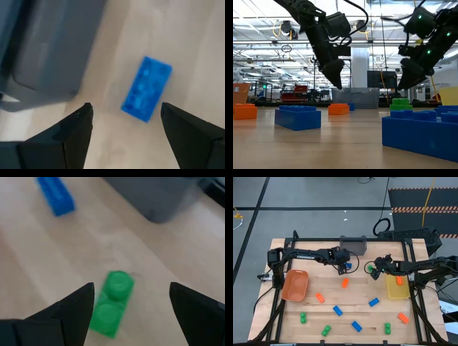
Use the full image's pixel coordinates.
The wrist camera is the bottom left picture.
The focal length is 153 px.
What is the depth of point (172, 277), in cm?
19.1
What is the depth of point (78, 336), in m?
0.078
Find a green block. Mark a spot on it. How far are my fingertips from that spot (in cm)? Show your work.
Where the fingertips would meet: pixel (132, 288), depth ~ 10.9 cm
Green block: pixel (112, 301), depth ~ 14.5 cm
Forward = object depth - fingertip depth = 14.5 - 10.9 = 3.6 cm
Right of the fingertips ~ -1.5 cm
Down from the fingertips ~ 1.9 cm
Total distance = sqrt(forward**2 + right**2 + down**2) = sqrt(3.6**2 + (-1.5)**2 + 1.9**2) = 4.3 cm
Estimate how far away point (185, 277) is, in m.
0.194
